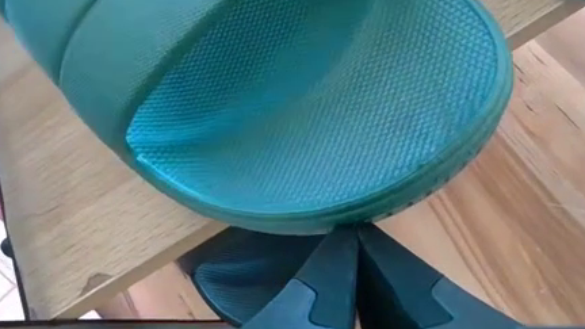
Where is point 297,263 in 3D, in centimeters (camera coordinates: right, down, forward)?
(0.3, 5.3, 23.8)

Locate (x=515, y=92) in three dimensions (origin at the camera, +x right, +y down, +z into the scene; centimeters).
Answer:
(13.8, -4.5, 26.5)

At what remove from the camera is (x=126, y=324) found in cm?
16.7

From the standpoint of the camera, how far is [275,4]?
0.389ft

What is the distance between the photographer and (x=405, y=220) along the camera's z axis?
0.845 feet

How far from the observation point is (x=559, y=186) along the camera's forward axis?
23.9 centimetres

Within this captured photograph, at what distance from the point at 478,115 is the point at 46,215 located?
136mm

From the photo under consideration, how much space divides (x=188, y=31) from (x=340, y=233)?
6.0cm

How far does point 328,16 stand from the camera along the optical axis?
0.118m

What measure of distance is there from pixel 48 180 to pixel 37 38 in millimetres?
49

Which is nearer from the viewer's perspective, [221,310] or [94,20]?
[94,20]

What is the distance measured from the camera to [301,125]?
4.52 inches

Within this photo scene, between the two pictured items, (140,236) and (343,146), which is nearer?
(343,146)

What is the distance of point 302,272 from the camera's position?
0.076 metres

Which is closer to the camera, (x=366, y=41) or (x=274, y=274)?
(x=366, y=41)

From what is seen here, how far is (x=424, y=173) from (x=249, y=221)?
43 mm

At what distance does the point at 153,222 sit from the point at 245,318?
11.5 cm

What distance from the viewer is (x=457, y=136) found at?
0.323 feet

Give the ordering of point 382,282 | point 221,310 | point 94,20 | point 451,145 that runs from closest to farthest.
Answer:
point 382,282 → point 451,145 → point 94,20 → point 221,310

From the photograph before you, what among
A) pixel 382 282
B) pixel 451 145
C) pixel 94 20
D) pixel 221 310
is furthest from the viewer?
pixel 221 310

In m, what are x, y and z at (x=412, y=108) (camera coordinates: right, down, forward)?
(0.029, -0.013, 0.105)

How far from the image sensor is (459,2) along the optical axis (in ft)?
0.353

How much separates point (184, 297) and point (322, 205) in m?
0.210
